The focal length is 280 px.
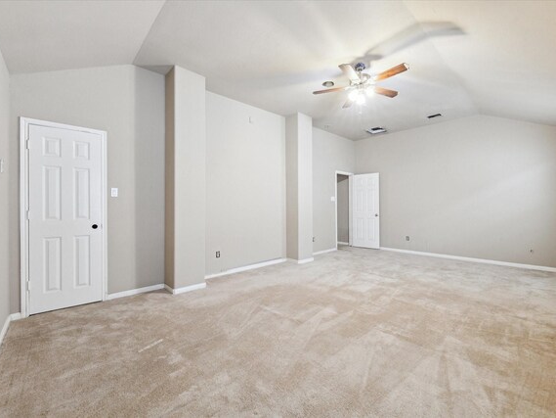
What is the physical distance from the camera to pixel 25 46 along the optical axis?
281cm

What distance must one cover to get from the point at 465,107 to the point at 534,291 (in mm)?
3438

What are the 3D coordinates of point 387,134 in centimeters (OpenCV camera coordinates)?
(293, -198, 726)

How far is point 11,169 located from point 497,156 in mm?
7786

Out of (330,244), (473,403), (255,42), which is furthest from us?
(330,244)

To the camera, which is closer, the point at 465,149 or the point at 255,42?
the point at 255,42

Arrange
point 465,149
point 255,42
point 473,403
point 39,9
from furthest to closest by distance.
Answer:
point 465,149 > point 255,42 > point 39,9 > point 473,403

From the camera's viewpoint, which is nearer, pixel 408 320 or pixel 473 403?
pixel 473 403

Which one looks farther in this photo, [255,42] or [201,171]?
[201,171]

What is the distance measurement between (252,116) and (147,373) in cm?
448

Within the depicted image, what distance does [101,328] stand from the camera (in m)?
2.87

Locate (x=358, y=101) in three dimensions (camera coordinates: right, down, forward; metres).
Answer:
(1.16, -1.54, 3.93)

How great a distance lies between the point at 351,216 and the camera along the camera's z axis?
314 inches

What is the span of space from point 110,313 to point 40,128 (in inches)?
88.8

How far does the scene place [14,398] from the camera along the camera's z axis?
6.10 feet

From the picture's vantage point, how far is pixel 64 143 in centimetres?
343

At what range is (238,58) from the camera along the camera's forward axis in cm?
358

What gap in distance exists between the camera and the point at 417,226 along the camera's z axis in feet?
21.9

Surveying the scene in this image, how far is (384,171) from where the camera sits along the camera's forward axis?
7.36m

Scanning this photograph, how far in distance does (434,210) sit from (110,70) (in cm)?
674

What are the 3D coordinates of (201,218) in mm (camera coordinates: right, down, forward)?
(-1134, 148, 4205)

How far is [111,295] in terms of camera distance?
3728mm

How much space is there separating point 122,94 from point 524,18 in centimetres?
442
